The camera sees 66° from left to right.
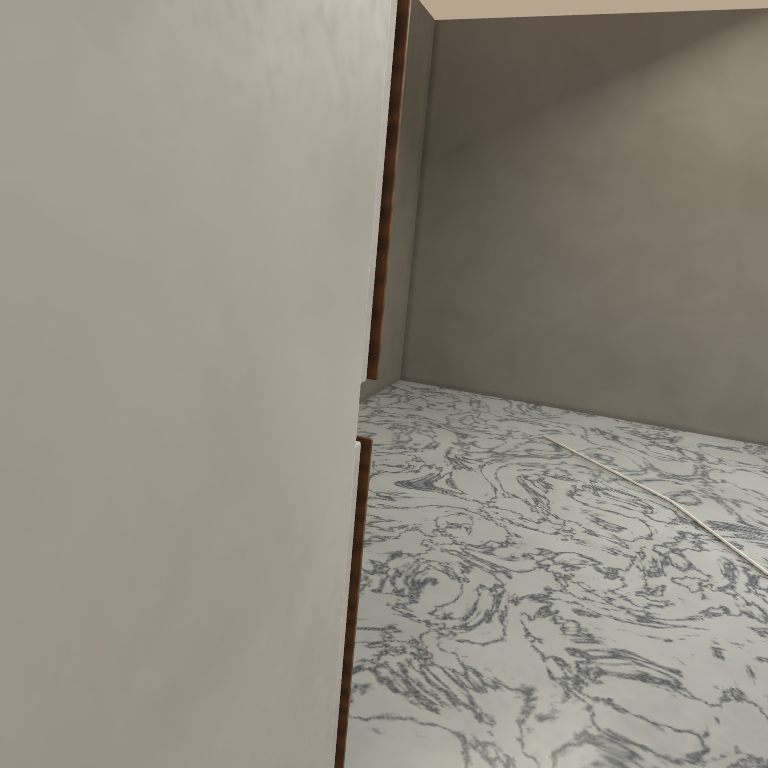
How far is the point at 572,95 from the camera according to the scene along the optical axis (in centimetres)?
398.5

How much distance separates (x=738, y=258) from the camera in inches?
150.72

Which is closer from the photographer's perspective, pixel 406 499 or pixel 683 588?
pixel 683 588

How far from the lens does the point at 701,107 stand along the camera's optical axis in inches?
147.02

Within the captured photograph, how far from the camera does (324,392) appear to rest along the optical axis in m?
0.724

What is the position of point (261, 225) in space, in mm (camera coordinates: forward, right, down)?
(538, -111, -144)

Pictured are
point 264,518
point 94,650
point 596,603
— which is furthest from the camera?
point 596,603

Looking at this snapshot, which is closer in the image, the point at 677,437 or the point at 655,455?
the point at 655,455

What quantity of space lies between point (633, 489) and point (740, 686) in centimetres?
141.2

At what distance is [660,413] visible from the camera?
4193mm

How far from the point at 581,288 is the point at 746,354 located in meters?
1.147

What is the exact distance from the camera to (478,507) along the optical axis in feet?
8.845

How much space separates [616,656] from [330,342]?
158.4cm

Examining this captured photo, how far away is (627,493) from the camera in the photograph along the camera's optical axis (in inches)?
118.19

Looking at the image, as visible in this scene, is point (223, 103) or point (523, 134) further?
point (523, 134)

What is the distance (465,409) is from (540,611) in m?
2.305

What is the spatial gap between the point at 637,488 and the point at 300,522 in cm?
277.4

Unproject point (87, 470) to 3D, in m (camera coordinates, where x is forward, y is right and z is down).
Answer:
(0.397, -0.199, 0.058)

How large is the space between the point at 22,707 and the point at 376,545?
1969 millimetres

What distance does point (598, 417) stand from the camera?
4.307 metres

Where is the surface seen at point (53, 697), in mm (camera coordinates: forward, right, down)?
(404, -226, 214)

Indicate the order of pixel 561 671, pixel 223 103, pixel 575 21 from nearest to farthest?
pixel 223 103 → pixel 561 671 → pixel 575 21

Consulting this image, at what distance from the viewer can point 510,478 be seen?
3058 mm
